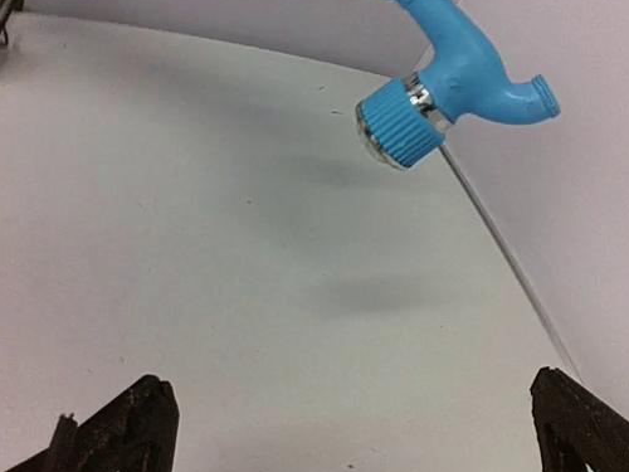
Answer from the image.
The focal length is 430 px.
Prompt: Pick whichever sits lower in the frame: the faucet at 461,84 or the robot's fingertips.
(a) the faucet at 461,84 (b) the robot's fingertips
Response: b

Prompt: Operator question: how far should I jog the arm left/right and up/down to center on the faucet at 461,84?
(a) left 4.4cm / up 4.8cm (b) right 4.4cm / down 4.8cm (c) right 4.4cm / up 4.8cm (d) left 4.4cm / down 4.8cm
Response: c

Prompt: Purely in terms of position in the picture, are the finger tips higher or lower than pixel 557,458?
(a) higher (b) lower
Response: a

